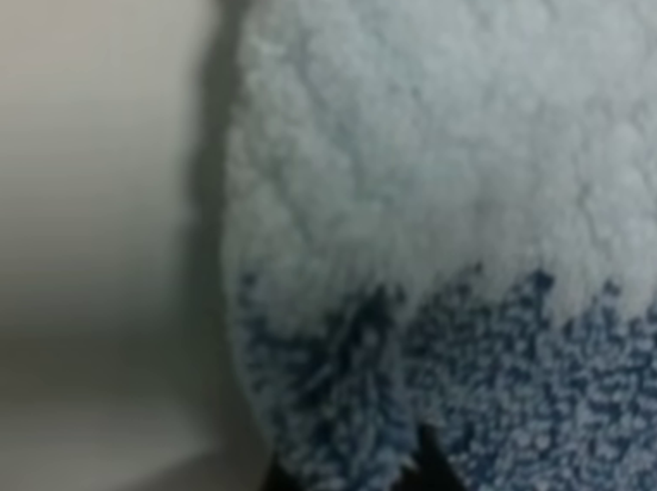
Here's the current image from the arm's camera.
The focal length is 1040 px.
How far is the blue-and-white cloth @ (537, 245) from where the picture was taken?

10.6 cm

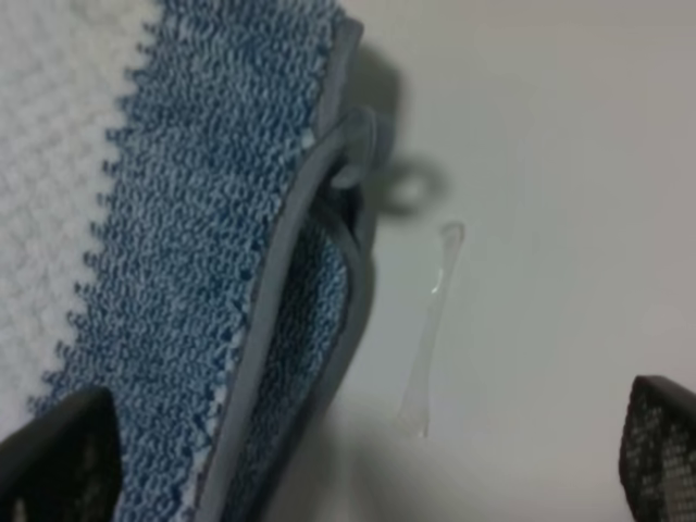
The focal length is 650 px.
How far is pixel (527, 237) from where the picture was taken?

19.9 cm

